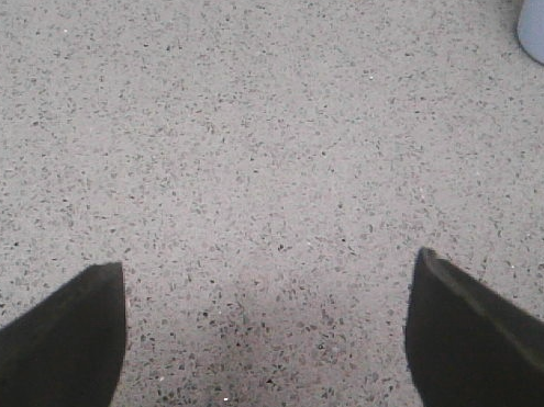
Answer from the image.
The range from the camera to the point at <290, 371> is 25.6 cm.
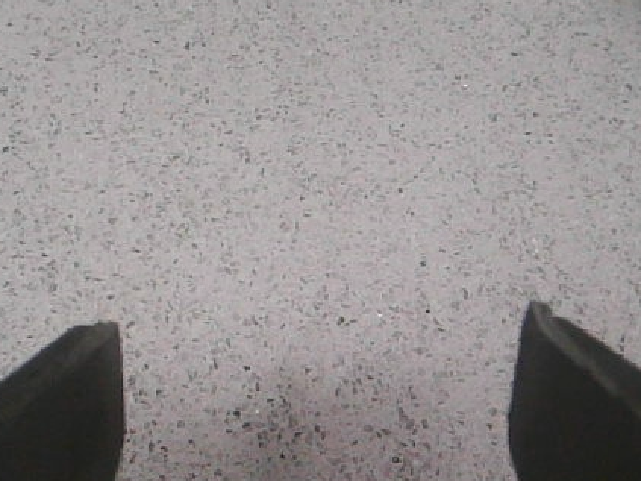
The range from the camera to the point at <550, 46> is 34.5 cm.
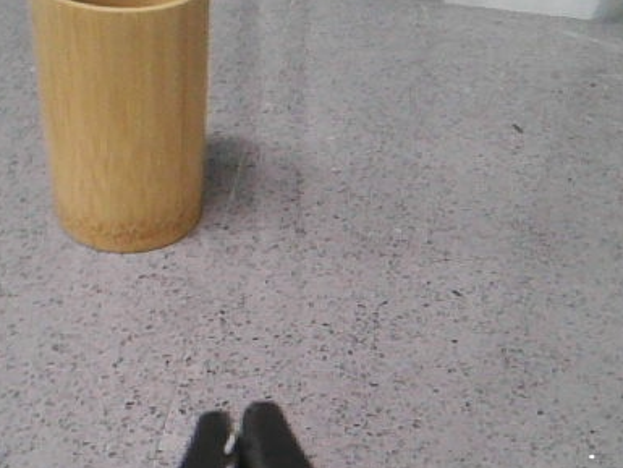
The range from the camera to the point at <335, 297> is 38.6 cm.
